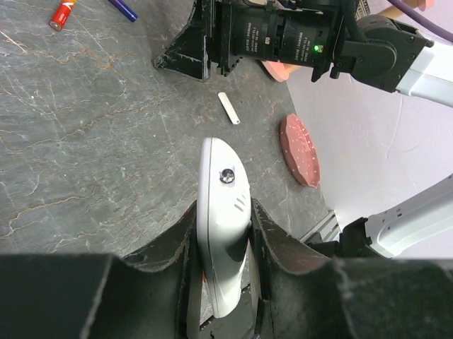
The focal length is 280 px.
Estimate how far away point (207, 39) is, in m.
0.31
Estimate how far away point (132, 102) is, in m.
0.31
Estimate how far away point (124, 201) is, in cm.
26.6
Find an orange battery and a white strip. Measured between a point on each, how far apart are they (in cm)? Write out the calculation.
Orange battery: at (57, 22), depth ≈ 25.3 cm
White strip: at (233, 116), depth ≈ 48.6 cm
Gap in the image plane ≈ 17.0 cm
Depth gap = 48.6 - 25.3 = 23.3 cm
Straight-line distance = sqrt(gap in the image plane^2 + depth gap^2) = sqrt(17.0^2 + 23.3^2) = 28.8 cm
